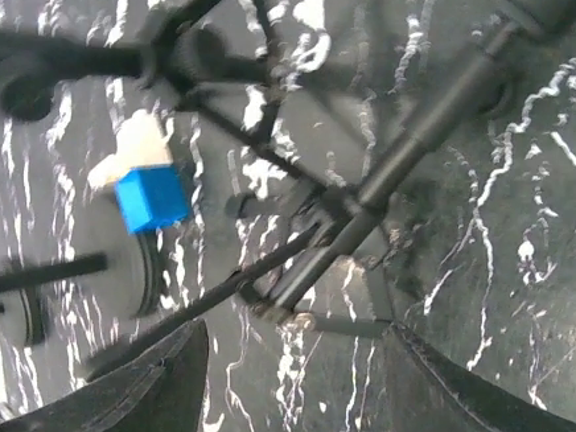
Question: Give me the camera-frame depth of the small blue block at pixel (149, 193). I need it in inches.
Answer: 14.1in

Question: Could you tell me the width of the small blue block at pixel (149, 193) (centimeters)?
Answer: 4.6cm

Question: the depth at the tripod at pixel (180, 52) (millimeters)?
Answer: 209mm

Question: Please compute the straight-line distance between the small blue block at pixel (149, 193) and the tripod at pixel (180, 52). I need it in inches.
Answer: 6.4in

